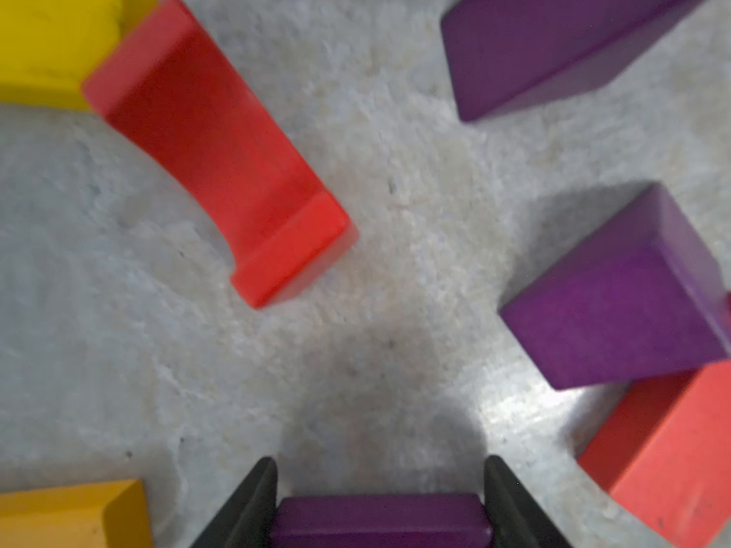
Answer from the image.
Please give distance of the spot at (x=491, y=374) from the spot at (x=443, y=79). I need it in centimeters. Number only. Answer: 8.1
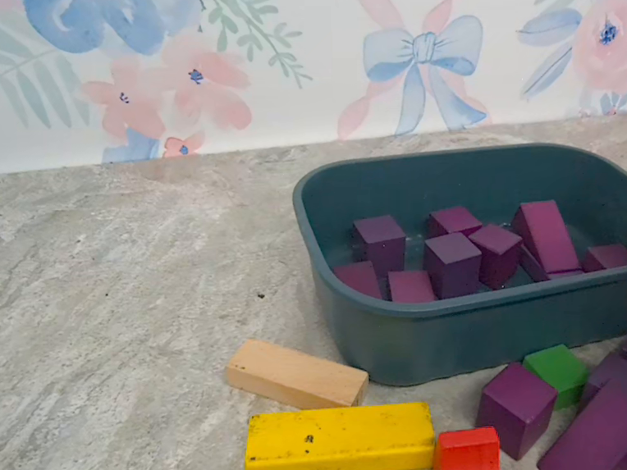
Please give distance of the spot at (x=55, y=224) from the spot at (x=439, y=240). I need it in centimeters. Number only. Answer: 29.1
